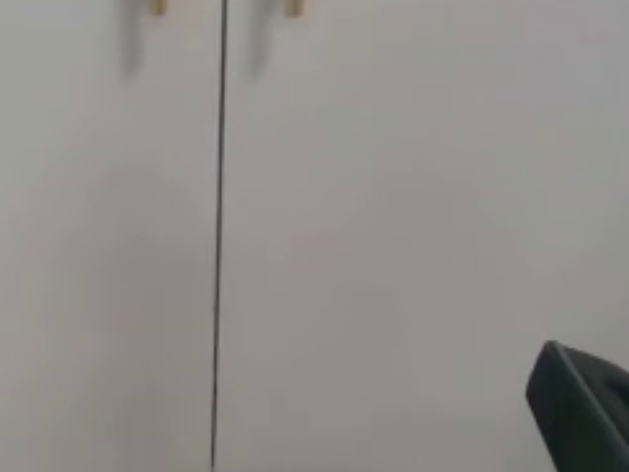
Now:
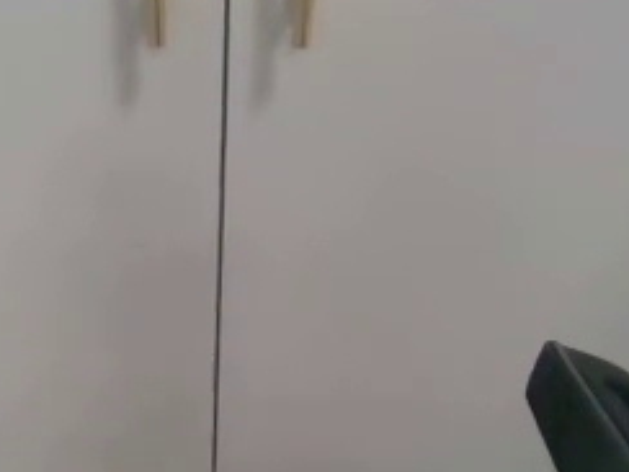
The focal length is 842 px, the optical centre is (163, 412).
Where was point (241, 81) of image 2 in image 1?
[238, 52]
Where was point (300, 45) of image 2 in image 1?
[293, 13]
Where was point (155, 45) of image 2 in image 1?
[157, 12]
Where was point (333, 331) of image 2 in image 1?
[327, 295]
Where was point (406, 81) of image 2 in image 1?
[394, 51]
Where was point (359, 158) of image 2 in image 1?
[351, 126]
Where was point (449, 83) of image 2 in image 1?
[435, 54]
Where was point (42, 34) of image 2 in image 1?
[50, 8]
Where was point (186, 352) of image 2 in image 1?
[187, 316]
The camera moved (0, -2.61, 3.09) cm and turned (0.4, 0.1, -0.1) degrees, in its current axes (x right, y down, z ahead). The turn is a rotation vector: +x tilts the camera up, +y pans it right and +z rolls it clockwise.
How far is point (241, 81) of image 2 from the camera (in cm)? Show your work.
Match in image 1: (238, 52)
Lens distortion: small
With the camera's turn undone = (238, 52) rotated by (-0.4, -0.1, 0.1) degrees = (237, 59)
Disparity in y = 59 - 81 = -22 px
Pixels from centre = 59 - 412 = -353 px
Depth = (focal length · move down - pixels from centre · move ahead) / disparity = (842 · (-2.61) - (-353) · 3.09) / (-22) = (-2197.62 - (-1090.77)) / (-22) = -1106.85 / (-22) = 50.3 cm
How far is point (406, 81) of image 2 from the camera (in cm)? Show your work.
Match in image 1: (394, 51)
Lens distortion: small
With the camera's turn undone = (394, 51) rotated by (-0.4, -0.1, 0.1) degrees = (392, 59)
Disparity in y = 59 - 81 = -22 px
Pixels from centre = 59 - 412 = -353 px
Depth = (focal length · move down - pixels from centre · move ahead) / disparity = (842 · (-2.61) - (-353) · 3.09) / (-22) = (-2197.62 - (-1090.77)) / (-22) = -1106.85 / (-22) = 50.3 cm
